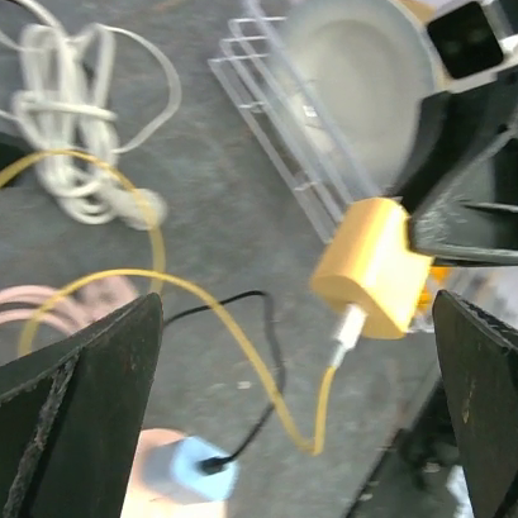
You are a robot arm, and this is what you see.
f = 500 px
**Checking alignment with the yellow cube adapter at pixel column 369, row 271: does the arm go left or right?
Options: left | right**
right

